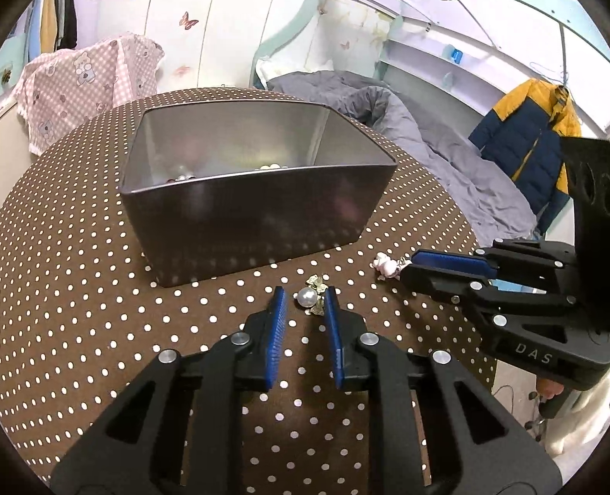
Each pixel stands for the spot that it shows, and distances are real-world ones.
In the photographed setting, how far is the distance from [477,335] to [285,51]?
1.80 m

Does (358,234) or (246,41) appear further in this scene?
(246,41)

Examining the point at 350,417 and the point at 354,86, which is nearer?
the point at 350,417

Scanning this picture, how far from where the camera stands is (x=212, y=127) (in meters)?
0.14

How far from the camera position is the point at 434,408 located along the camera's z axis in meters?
0.05

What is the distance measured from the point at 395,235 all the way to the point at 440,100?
1.77m

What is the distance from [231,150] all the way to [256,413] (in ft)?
0.56

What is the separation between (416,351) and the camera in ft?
0.41

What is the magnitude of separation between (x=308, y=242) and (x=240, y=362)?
86mm

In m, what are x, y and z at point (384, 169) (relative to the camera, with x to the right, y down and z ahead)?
(0.043, -0.041, 0.118)

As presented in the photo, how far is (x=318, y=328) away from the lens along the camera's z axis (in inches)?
4.86

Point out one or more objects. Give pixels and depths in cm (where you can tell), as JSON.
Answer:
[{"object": "brown dotted table", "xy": [71, 305]}, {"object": "pearl earring", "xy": [307, 296], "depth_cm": 12.6}, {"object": "pink-white bunny charm", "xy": [385, 263], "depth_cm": 15.5}, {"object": "dark metal tin", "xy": [257, 228], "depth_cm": 11.2}]

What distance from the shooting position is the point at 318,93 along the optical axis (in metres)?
1.09

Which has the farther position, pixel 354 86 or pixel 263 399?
pixel 354 86

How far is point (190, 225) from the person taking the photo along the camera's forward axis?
3.59 inches

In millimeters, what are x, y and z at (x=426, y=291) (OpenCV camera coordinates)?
(70, 26, 124)

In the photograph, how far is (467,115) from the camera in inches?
45.51

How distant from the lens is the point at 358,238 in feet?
0.56
